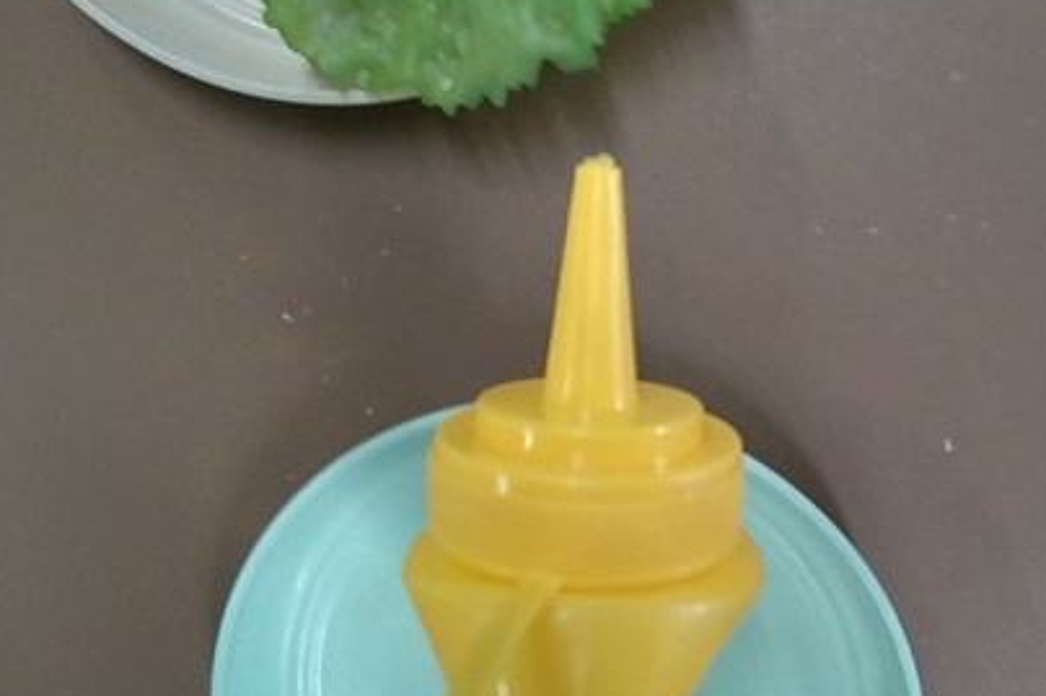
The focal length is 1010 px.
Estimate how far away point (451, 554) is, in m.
0.125
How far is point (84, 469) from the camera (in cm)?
30.0
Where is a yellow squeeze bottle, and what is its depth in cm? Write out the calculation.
Pixel: (589, 479)
Edge pixels: (421, 538), (713, 657)
Apparent size = sqrt((713 - 421)^2 + (657 - 538)^2) = 315 px
Actual size: about 4.1 cm
Distance = focal length * actual size / apparent size = 1010 * 4.1 / 315 = 13.1 cm
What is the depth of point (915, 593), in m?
0.286
